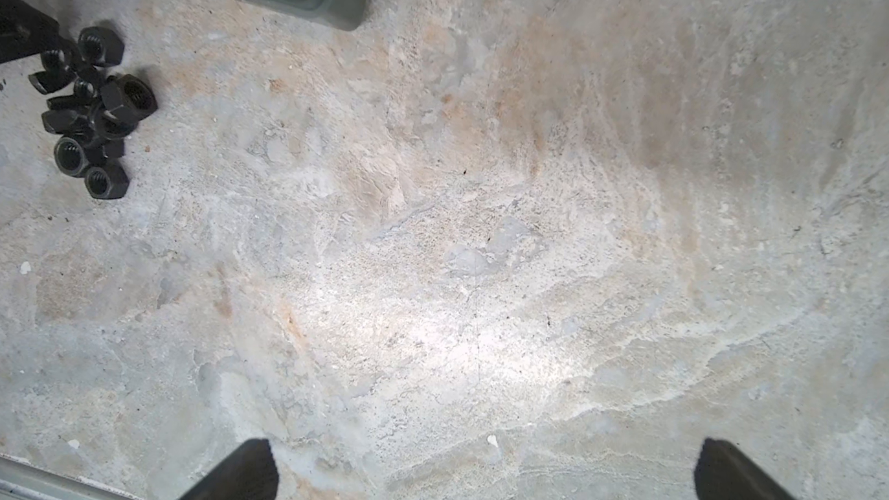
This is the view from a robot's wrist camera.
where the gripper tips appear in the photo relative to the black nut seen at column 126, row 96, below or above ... Below
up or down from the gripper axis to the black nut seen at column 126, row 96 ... Up
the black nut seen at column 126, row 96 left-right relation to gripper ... Left
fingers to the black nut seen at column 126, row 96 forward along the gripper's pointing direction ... 0.179 metres
